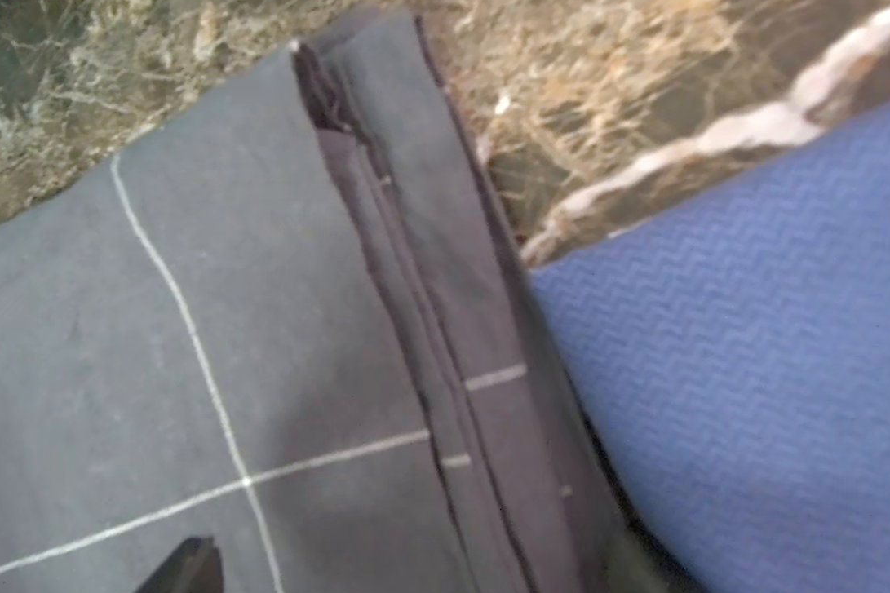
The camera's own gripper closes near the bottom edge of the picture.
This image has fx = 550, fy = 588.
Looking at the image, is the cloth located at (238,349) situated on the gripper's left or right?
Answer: To bring the tool in line with the cloth located at (238,349), nudge it left.
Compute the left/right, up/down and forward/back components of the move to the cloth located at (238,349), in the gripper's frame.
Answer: Measured from the fingertips in the gripper's frame, the cloth located at (238,349) lies 3.4 cm to the left, 2.5 cm up and 2.5 cm forward.
